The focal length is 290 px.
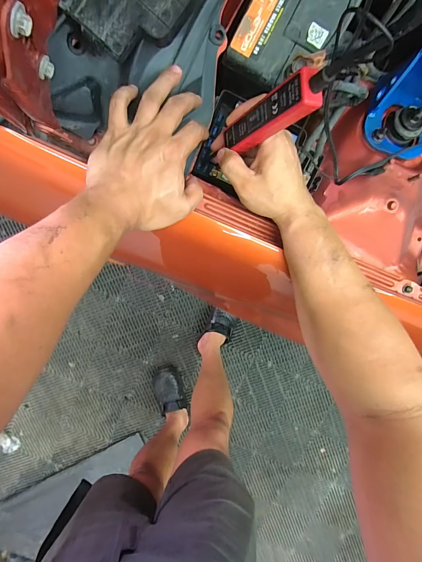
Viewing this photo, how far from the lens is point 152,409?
127.4 centimetres

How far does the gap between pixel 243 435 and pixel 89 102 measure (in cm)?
135.2

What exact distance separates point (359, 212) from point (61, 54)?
40.5 centimetres

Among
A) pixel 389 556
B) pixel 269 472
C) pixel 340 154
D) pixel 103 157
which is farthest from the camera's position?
pixel 269 472

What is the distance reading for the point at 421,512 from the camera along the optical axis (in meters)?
0.216

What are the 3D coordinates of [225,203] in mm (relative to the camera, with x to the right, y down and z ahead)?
(19, -101, 385)

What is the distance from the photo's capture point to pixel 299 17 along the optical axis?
37.0 centimetres

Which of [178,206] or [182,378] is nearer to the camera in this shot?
[178,206]

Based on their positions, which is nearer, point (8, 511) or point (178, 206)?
point (178, 206)

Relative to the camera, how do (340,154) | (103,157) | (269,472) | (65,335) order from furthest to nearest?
1. (269,472)
2. (65,335)
3. (340,154)
4. (103,157)

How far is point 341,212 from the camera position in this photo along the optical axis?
41.7cm

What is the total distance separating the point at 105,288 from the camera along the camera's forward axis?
1.162 m

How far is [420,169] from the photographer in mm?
447

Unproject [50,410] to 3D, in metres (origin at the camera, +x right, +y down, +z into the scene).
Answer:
(-0.686, 0.556, 1.260)

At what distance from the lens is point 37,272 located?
0.659ft

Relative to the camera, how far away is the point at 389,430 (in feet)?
0.876

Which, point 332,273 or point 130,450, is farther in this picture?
point 130,450

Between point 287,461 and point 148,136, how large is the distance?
1463 mm

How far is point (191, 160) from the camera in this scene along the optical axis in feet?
1.242

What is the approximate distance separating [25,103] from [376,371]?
1.297 ft

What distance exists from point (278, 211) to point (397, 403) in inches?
8.95

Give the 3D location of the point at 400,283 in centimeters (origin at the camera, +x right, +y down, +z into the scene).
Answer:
(28.6, 0.4, 44.4)

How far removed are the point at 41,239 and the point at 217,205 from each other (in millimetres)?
222
